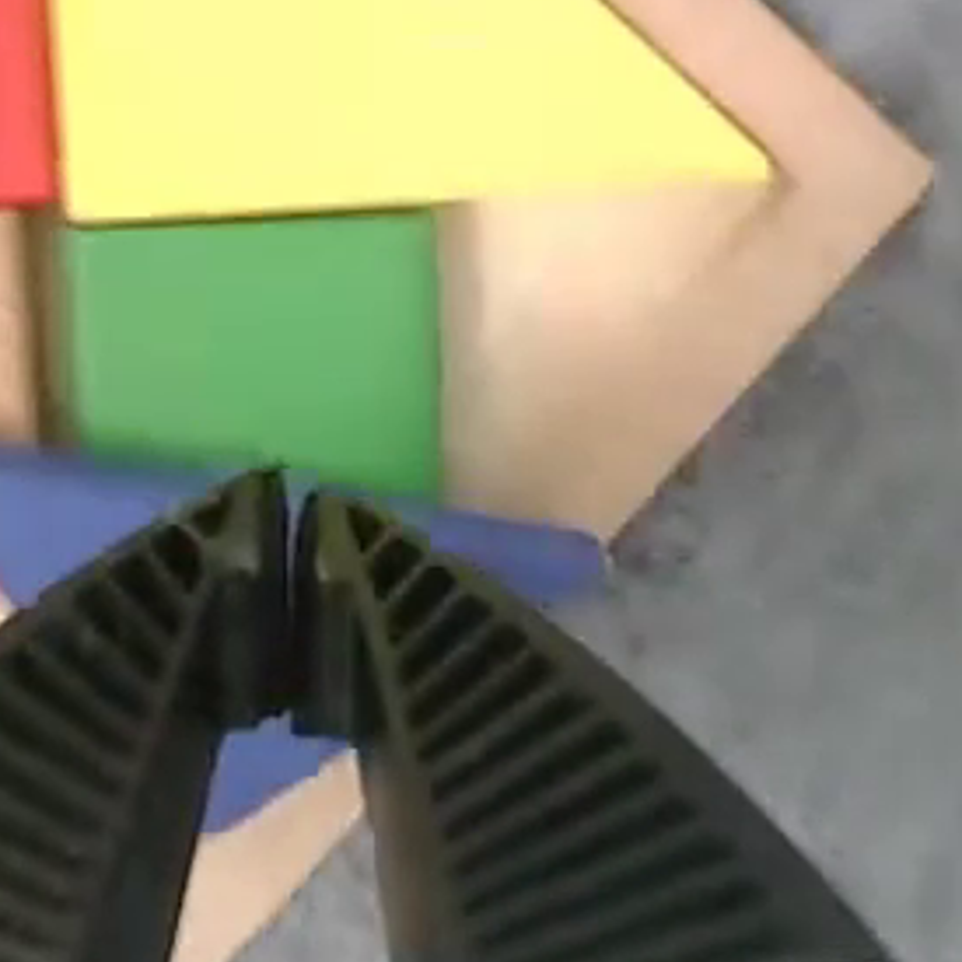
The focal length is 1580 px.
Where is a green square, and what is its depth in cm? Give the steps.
Pixel: (243, 351)
Edges: (57, 353), (439, 353)
Apparent size = 439 − 57 = 382 px
Physical size ≈ 3.8 cm
Distance = focal length × physical size ÷ apparent size = 1580 × 3.8 ÷ 382 = 15.7 cm
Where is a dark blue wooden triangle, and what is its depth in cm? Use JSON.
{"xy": [8, 487], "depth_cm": 15.1}
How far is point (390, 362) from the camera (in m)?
0.158
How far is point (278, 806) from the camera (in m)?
0.159
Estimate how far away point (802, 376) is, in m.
0.165
